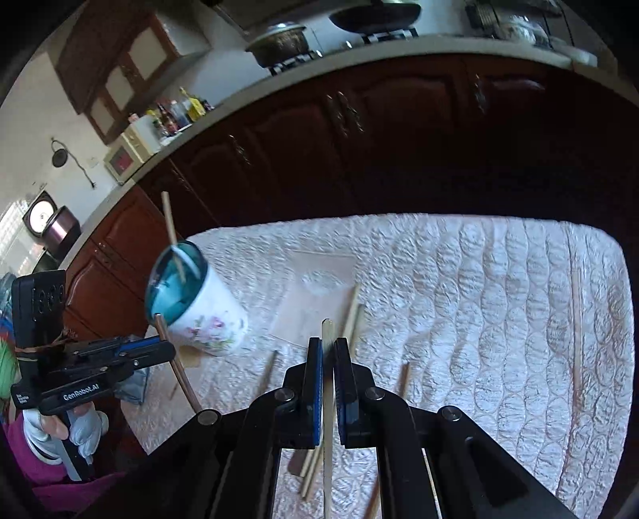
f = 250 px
Q1. How far back from the cup near <195, 307> is the spot at pixel <168, 186> along the optical axis? Give it in m. Reply in plain English.
A1. The front-to-back separation from the cup near <195, 307> back to the spot at pixel <168, 186> is 0.761 m.

Q2. From where this photo was taken, how far away is the spot at pixel <305, 344>? Give it in m. Reply in plain English.
A2. From the look of it, the spot at pixel <305, 344> is 0.303 m from the camera.

Q3. The spot at pixel <379, 193> or the spot at pixel <333, 254>: which one is nearer the camera? Reply in plain English.
A3. For the spot at pixel <379, 193> versus the spot at pixel <333, 254>, closer to the camera is the spot at pixel <333, 254>.

